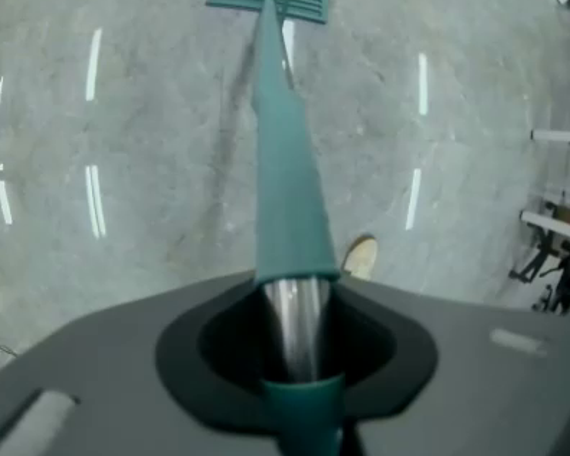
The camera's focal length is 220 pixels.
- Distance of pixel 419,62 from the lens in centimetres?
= 49.7
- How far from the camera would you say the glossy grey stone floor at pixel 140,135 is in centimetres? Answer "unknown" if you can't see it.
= 45.4
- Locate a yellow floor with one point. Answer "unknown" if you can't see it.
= unknown
